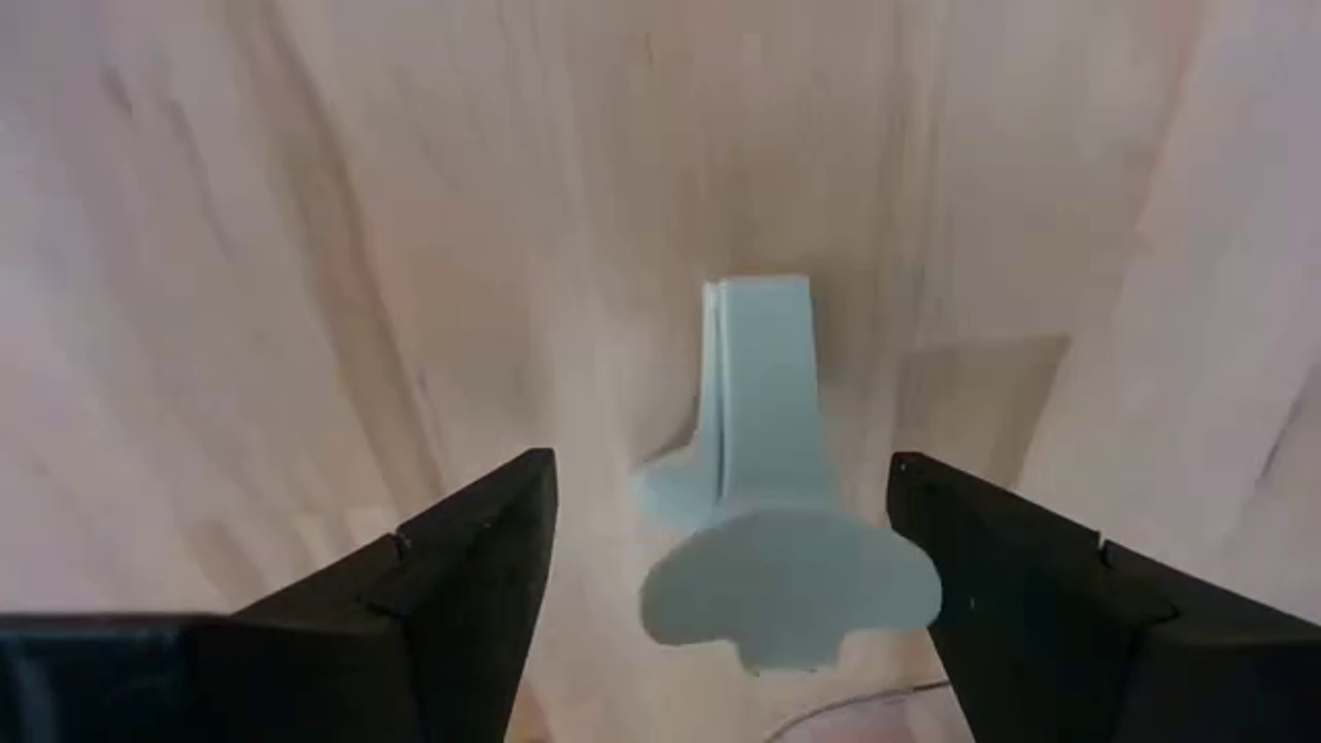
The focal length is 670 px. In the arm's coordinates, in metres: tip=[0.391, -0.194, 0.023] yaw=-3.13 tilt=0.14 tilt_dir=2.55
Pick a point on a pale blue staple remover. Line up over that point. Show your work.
Pale blue staple remover: pixel (758, 506)
Spot straight below the gripper: (726, 494)
Error right in the image ≈ -0.002 m
Error up in the image ≈ 0.015 m
Image right, in the arm's axes = (cos(yaw), sin(yaw)) = (cos(-3.13), sin(-3.13)) = (-1.000, -0.012)
Image up, in the arm's axes = (-sin(yaw), cos(yaw)) = (0.012, -1.000)
Move = error right · image right + error up · image up = -0.002 · (-1.000, -0.012) + 0.015 · (0.012, -1.000) = (0.002, -0.015) m
New position = tip + move = (0.391, -0.194) + (0.002, -0.015) = (0.393, -0.209) m
Length of the move = √(0.002² + (-0.015)²) = 0.015 m
Lined up before the move (within 0.02 m)? 0.015 < 0.02, so yes
